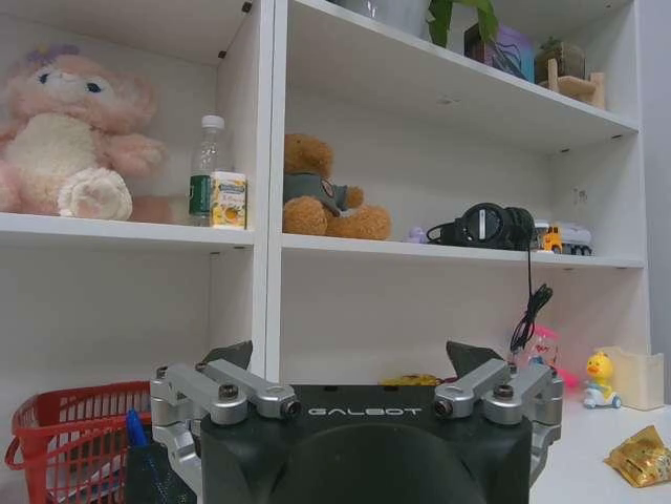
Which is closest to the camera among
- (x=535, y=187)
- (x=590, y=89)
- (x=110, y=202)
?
(x=110, y=202)

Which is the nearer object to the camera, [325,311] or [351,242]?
[351,242]

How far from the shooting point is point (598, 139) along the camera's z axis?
109.1cm

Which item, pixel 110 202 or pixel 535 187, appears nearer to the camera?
pixel 110 202

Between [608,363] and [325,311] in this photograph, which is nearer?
[325,311]

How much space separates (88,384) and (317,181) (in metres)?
0.487

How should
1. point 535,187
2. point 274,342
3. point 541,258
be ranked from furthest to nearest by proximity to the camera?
point 535,187
point 541,258
point 274,342

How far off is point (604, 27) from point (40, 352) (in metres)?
1.486

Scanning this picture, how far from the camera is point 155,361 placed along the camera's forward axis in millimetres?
678

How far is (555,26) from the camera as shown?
115.1 centimetres

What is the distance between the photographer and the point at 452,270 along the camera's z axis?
1.010 m

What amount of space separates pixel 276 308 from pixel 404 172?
1.821 ft

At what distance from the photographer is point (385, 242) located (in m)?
0.621

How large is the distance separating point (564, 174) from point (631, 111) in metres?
0.220

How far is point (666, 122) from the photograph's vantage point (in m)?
1.107

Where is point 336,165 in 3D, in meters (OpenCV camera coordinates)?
(0.013, -0.190, 0.869)

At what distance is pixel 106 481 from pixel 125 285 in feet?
0.947

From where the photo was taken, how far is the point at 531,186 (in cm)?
118.8

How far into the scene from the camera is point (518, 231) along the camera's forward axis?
803mm

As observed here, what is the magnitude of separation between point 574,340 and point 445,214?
1.784 ft

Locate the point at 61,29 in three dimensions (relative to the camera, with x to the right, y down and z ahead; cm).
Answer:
(-41.6, -34.9, 63.0)

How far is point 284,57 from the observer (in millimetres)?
556

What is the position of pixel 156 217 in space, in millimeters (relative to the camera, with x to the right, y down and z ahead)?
(-266, -57, 629)
